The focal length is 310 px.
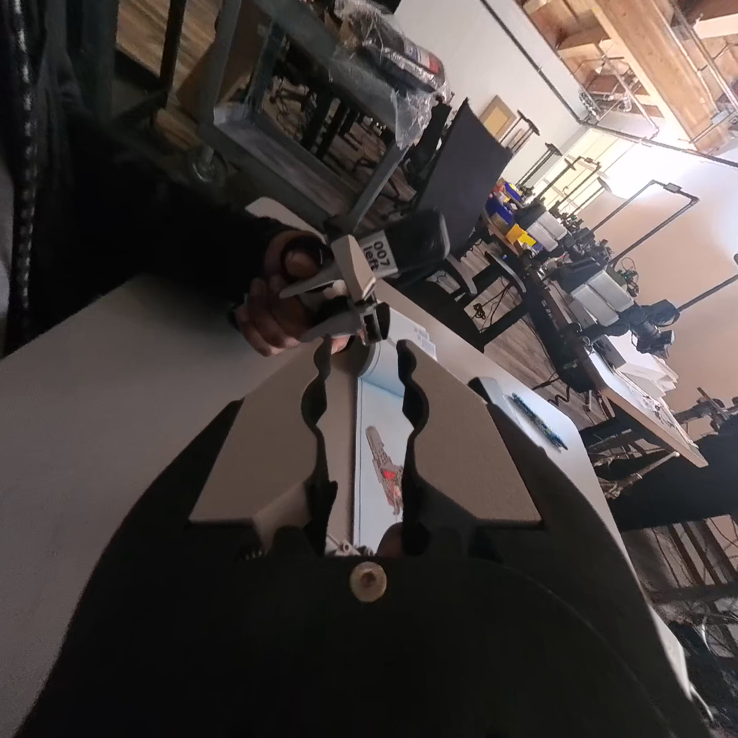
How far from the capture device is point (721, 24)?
313.7 centimetres

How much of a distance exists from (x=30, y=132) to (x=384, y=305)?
0.715 feet

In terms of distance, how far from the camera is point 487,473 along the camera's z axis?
7.4 cm

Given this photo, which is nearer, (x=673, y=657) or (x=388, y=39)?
(x=673, y=657)

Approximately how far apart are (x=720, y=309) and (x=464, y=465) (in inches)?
194.74

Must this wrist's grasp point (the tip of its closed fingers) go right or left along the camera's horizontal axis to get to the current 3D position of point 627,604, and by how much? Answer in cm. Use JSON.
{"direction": "right", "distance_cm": 4.5}

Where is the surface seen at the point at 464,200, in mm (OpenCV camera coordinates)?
(348, -615, 1132)

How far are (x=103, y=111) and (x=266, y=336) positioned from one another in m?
1.586

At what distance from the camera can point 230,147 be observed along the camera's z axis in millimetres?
1558

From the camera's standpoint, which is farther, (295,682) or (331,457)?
(331,457)

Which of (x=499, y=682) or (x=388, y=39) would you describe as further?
(x=388, y=39)

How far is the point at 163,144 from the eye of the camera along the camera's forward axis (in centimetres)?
167.1

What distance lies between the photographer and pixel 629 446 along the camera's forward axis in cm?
294.0

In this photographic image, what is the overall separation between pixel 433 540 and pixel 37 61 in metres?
0.285

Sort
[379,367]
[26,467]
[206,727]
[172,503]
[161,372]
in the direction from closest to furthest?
[206,727] < [172,503] < [26,467] < [161,372] < [379,367]

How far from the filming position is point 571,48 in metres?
4.995

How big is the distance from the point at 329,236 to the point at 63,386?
195mm

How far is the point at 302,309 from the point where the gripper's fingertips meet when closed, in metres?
0.101

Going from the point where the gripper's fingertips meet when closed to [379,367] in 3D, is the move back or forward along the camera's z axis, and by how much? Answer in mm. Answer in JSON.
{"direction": "forward", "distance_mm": 197}

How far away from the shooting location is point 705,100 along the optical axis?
406.0 centimetres

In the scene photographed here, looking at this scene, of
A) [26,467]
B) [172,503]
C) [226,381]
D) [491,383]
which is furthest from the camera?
[491,383]

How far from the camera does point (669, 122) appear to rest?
4446mm

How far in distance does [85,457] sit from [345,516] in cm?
18.0

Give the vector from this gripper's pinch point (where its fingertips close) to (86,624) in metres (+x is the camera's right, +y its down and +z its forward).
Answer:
(-0.042, 0.054, -0.105)

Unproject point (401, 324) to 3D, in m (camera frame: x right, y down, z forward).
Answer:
(0.051, -0.069, 0.484)

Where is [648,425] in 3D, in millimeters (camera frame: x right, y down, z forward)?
(1015, 204, 1124)

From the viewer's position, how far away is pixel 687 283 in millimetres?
3630
